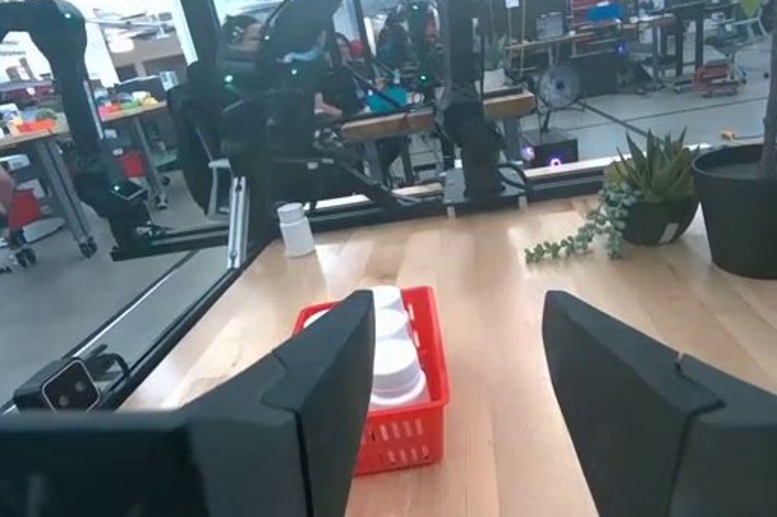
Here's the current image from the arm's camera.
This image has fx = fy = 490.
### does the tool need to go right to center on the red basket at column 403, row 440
No

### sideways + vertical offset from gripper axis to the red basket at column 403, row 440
It's 16 millimetres to the left and 151 millimetres down in the gripper's frame.

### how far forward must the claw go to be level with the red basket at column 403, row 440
132 millimetres along the approach axis.

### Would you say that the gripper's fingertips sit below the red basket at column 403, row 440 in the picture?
No.

